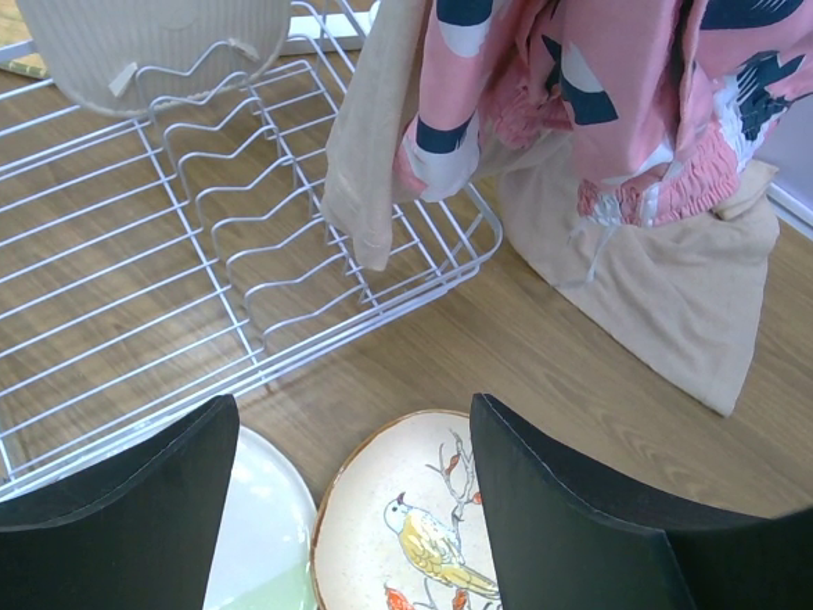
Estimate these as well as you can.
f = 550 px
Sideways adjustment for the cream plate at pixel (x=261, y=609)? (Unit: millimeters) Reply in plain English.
Centering the tool tip on the cream plate at pixel (x=261, y=609) calls for a sideways translation of 74 mm to the left.

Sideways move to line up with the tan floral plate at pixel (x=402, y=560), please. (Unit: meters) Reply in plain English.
Measured left/right from the fingertips, the tan floral plate at pixel (x=402, y=560) sits 0.027 m to the right.

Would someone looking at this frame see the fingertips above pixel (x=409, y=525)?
Yes.

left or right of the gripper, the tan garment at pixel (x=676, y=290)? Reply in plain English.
To grasp the tan garment at pixel (x=676, y=290), the jaws have to slide right.

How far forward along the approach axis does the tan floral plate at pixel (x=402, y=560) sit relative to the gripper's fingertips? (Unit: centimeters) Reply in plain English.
Looking down the gripper's axis, the fingertips are behind the tan floral plate at pixel (x=402, y=560) by 4.9 cm.

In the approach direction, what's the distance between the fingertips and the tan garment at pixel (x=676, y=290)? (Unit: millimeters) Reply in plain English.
Along the tool axis, the tan garment at pixel (x=676, y=290) sits beyond the tool tip by 266 mm.

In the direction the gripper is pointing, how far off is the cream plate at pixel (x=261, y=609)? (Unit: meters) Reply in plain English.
Along the tool axis, the cream plate at pixel (x=261, y=609) sits beyond the tool tip by 0.018 m.

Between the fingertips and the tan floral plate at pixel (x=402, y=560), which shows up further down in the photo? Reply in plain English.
In the photo, the tan floral plate at pixel (x=402, y=560) appears further down.

